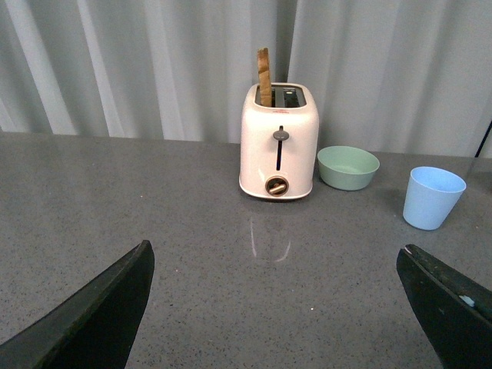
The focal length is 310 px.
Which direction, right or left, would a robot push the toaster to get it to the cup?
right
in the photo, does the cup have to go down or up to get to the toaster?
up
